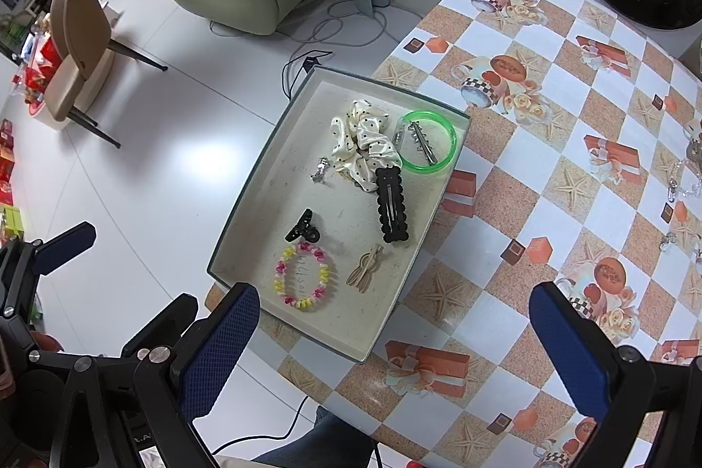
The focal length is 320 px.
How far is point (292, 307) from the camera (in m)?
0.337
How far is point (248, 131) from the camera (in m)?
1.055
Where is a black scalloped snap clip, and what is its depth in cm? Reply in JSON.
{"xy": [389, 178], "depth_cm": 34.4}
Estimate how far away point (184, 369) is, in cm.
6.2
